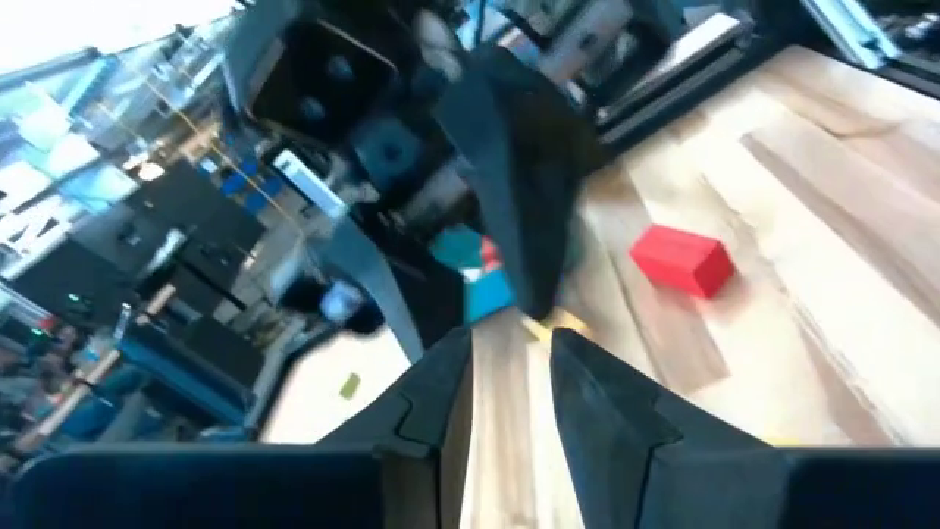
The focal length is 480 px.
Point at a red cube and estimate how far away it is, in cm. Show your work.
Pixel: (683, 263)
Opposite edges: (632, 247), (733, 276)
Apparent size = √((733 - 632)² + (276 - 247)²) = 105 px
Real size ≈ 7.0 cm
Depth = focal length · real size / apparent size = 480 · 7.0 / 105 = 32.0 cm
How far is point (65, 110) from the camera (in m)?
4.018
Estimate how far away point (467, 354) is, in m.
0.090
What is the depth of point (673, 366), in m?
0.292
